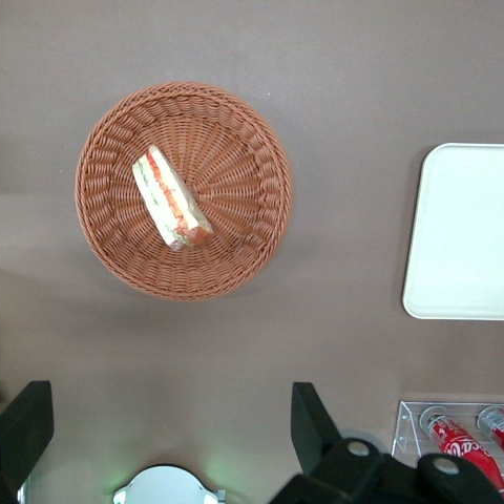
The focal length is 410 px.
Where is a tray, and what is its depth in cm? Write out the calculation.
Location: (474, 247)
Endpoints: (470, 318), (474, 144)
Size in the image = √((474 − 470)² + (318 − 144)²) = 174 px
Actual size ≈ 26.9 cm
Distance from the camera = focal length × actual size / size in the image = 410 × 26.9 / 174 = 63.4 cm
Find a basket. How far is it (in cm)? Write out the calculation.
Location: (227, 154)
Endpoints: (183, 82), (183, 299)
Size in the image = 299 − 82 = 217 px
Actual size ≈ 29.4 cm
Distance from the camera = focal length × actual size / size in the image = 410 × 29.4 / 217 = 55.5 cm
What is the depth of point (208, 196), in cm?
59.3
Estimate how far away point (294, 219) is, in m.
0.613
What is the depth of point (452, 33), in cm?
54.6
